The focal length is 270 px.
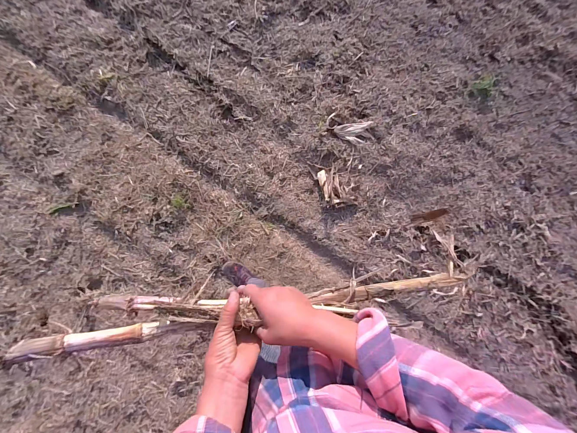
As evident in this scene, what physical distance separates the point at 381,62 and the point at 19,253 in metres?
1.727

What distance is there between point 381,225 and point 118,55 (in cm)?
136.9

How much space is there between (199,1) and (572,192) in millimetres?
1747

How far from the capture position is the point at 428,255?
45.93 inches

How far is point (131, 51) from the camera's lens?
3.795ft

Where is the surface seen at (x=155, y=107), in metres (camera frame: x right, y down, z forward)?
(-0.590, -0.482, 1.178)

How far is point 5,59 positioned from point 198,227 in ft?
3.356

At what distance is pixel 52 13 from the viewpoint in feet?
3.584

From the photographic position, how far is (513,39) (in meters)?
1.106

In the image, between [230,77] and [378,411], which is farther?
[230,77]

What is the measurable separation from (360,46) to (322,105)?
0.297 m

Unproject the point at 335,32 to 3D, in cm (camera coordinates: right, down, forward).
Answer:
(20.7, -81.6, 118.1)

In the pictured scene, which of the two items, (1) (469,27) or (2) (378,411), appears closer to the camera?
(2) (378,411)

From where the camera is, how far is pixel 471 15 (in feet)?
3.721

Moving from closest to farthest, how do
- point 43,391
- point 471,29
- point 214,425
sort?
point 214,425
point 43,391
point 471,29

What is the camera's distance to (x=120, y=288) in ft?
3.666

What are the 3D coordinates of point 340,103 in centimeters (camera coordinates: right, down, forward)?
(23.3, -51.0, 119.8)

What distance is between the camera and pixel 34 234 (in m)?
1.098

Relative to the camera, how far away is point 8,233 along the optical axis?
1.086 m

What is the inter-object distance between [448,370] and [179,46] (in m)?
1.426

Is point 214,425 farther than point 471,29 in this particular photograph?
No

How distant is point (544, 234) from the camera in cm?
108.4

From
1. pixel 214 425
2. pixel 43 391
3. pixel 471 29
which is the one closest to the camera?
pixel 214 425
